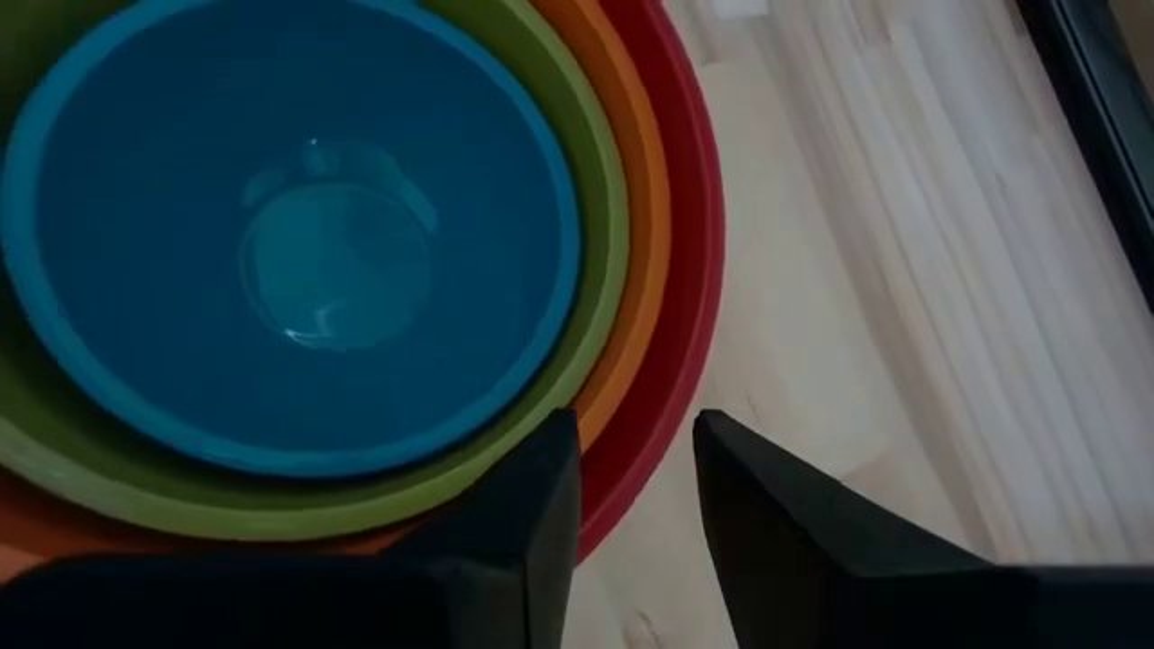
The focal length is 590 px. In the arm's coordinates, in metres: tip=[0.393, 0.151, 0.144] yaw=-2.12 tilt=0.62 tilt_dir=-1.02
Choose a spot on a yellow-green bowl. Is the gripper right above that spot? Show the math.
Yellow-green bowl: pixel (586, 363)
Where the gripper would land: (494, 432)
Gap right in the picture ≈ 0.014 m
Gap up in the picture ≈ 0.020 m
Picture right, in the arm's axes = (cos(yaw), sin(yaw)) = (cos(-2.12), sin(-2.12)) = (-0.522, -0.853)
Picture up, in the arm's axes = (-sin(yaw), cos(yaw)) = (0.853, -0.522)
Move = gap right × picture right + gap up × picture up = 0.014 × (-0.522, -0.853) + 0.020 × (0.853, -0.522) = (0.010, -0.022) m
Goal = tip + move = (0.393, 0.151) + (0.010, -0.022) = (0.403, 0.129) m
Distance to move = √(0.010² + (-0.022)²) = 0.024 m
Lined up (within 0.02 m)? 0.024 ≥ 0.02, so no
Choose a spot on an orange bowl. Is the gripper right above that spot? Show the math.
Orange bowl: pixel (635, 201)
Where the gripper would land: (494, 432)
Gap right in the picture ≈ 0.030 m
Gap up in the picture ≈ 0.075 m
Picture right, in the arm's axes = (cos(yaw), sin(yaw)) = (cos(-2.12), sin(-2.12)) = (-0.522, -0.853)
Picture up, in the arm's axes = (-sin(yaw), cos(yaw)) = (0.853, -0.522)
Move = gap right × picture right + gap up × picture up = 0.030 × (-0.522, -0.853) + 0.075 × (0.853, -0.522) = (0.048, -0.065) m
Goal = tip + move = (0.393, 0.151) + (0.048, -0.065) = (0.441, 0.086) m
Distance to move = √(0.048² + (-0.065)²) = 0.081 m
Lined up (within 0.02 m)? 0.081 ≥ 0.02, so no
